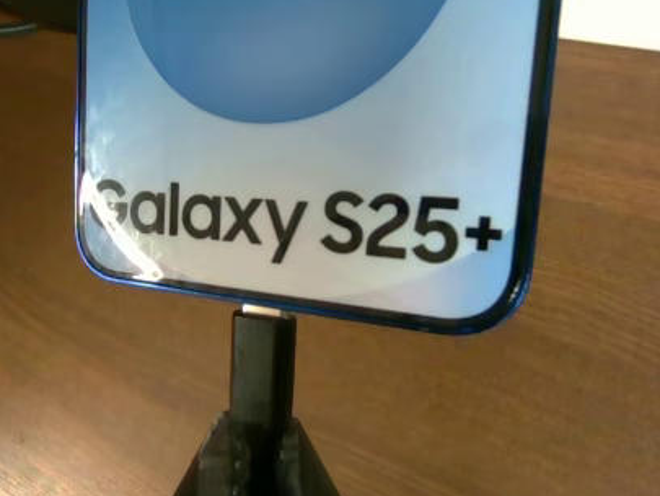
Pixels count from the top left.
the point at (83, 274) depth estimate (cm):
49.6
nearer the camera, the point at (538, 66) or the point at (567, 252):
point at (538, 66)
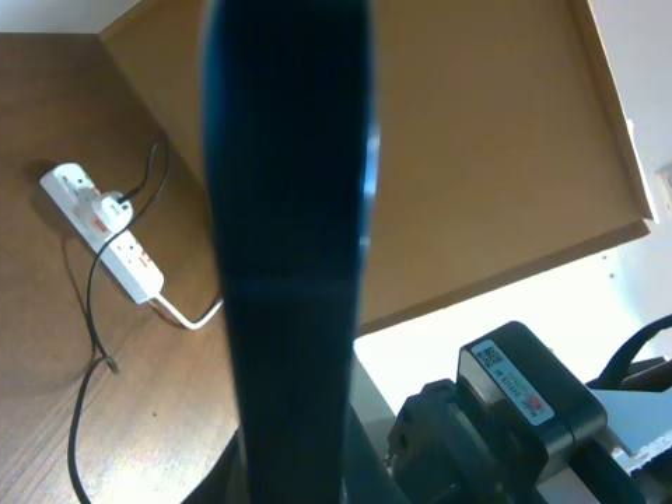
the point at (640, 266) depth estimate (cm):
265.3
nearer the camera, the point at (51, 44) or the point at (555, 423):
point at (555, 423)
